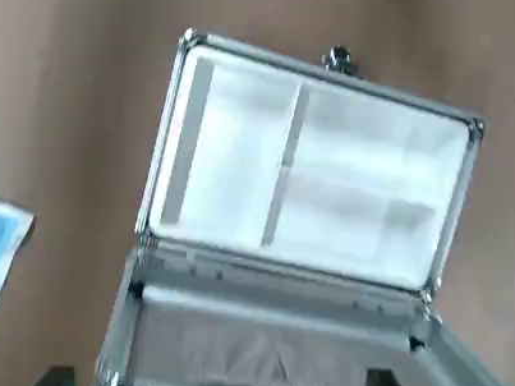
Gripper direction (vertical, image) to get away from the lid: down.
Horizontal direction the lid must be moved in the image to align with the gripper: left.
In image coordinates, the small silver aluminium first-aid kit lies on the following side of the gripper: right.
